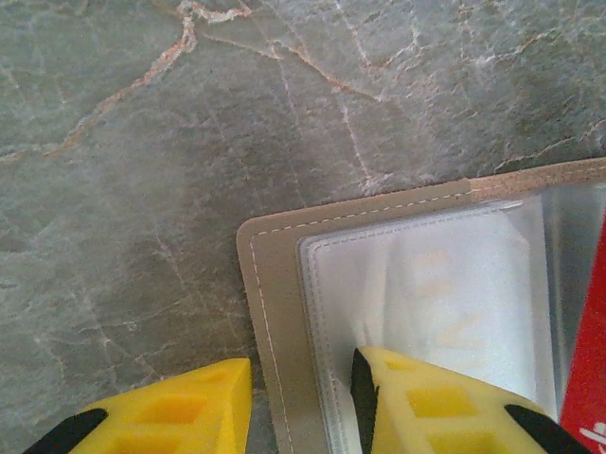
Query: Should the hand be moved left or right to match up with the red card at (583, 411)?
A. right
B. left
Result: A
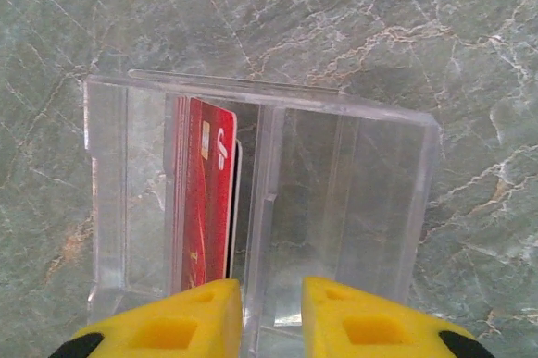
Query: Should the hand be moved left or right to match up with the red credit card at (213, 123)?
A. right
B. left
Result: B
